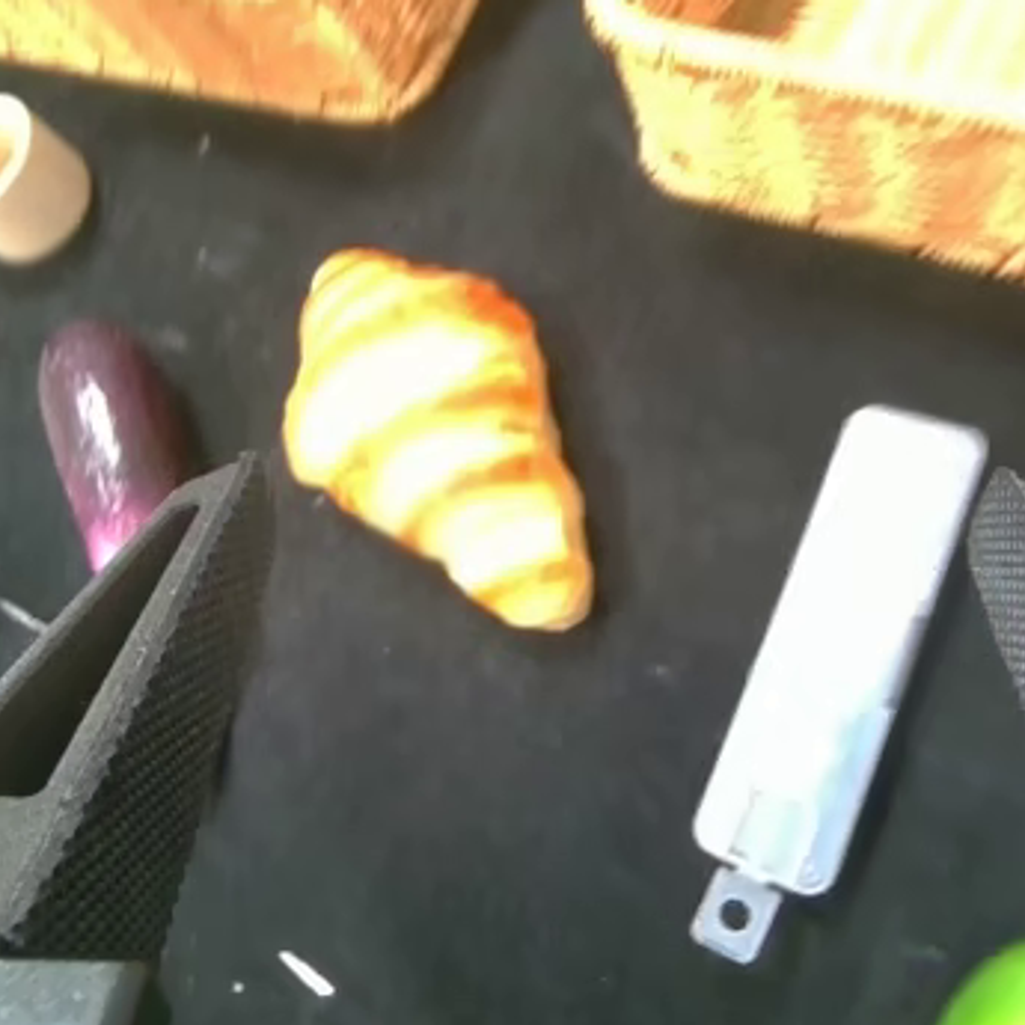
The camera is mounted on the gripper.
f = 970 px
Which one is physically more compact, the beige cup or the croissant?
beige cup
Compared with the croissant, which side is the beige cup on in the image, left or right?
left
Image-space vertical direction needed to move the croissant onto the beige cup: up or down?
up
